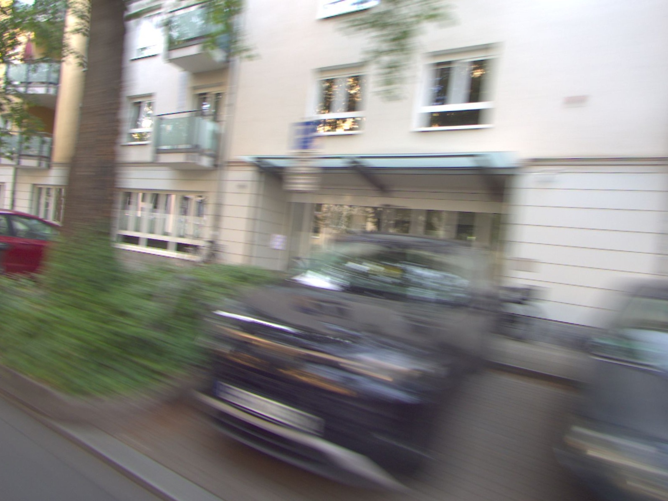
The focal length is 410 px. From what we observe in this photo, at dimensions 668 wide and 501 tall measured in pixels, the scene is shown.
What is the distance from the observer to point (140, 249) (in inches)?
541

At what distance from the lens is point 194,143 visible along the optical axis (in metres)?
11.1

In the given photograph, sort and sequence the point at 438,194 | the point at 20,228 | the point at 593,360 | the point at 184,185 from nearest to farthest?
the point at 593,360
the point at 20,228
the point at 438,194
the point at 184,185

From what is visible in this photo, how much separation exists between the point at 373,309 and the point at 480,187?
24.0 ft

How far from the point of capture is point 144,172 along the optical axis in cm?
1364

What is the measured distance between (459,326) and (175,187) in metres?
11.6

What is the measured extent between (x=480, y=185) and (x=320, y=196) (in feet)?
14.6

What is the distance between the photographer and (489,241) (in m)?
11.6

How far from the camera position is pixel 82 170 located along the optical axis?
14.1 ft

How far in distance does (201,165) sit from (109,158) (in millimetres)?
7219

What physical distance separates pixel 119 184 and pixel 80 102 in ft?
2.80

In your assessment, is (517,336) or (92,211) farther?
(517,336)

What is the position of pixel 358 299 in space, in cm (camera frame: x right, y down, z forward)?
(20, 37, 323)

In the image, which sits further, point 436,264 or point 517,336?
point 517,336

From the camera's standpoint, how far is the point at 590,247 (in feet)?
23.3

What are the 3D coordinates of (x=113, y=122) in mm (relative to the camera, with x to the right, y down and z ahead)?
(-2358, -1317, 4461)

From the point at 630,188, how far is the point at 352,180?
5820 millimetres

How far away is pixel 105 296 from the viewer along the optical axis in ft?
14.0

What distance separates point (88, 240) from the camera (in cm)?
432

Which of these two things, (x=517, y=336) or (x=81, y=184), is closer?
(x=81, y=184)

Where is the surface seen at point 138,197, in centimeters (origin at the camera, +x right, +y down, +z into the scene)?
(-722, -188, 1533)

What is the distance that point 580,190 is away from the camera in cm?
721

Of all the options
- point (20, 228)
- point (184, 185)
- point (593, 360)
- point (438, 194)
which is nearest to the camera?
point (593, 360)
